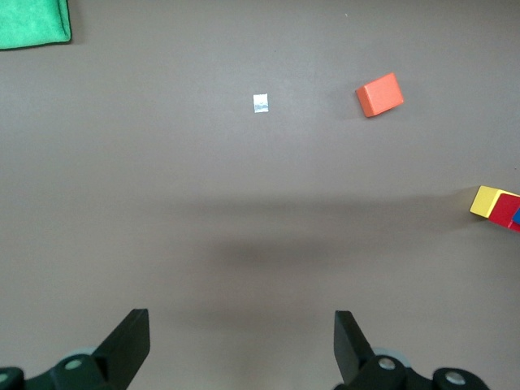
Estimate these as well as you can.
- Is the orange cube sitting left or right of the fingertips?
- For the orange cube, it's right.
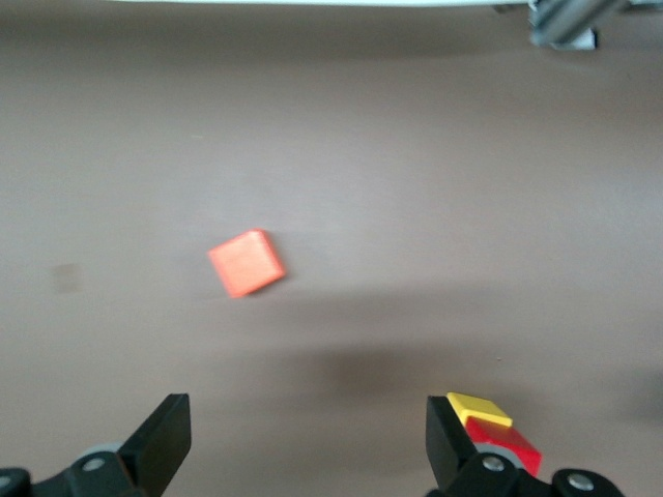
- Is the orange cube at (x=247, y=264) sitting left or right of the fingertips?
- For the orange cube at (x=247, y=264), it's left.
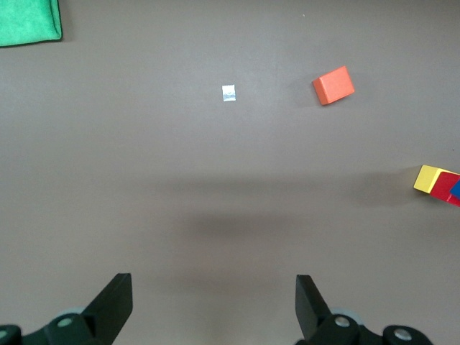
- Is the orange cube sitting left or right of the fingertips?
- For the orange cube, it's right.
